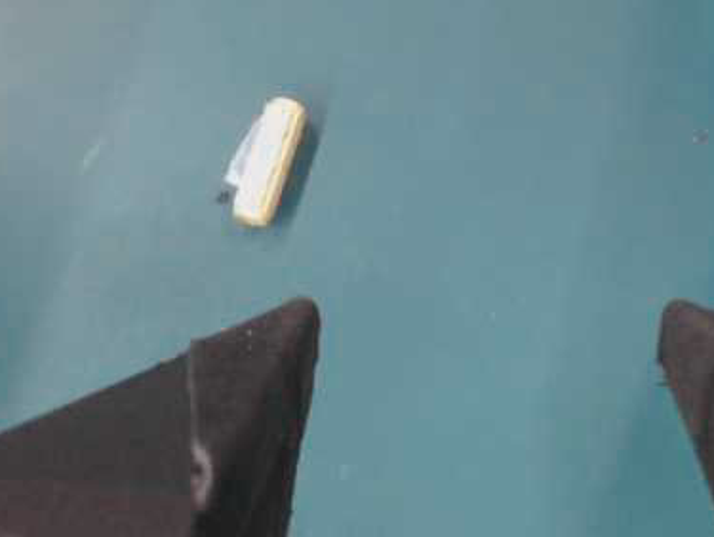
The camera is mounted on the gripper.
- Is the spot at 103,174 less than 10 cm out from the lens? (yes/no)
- No
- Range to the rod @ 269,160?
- 22.5 cm
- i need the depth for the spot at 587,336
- 22.9 cm
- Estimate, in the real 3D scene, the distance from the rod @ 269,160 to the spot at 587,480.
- 8.2 cm
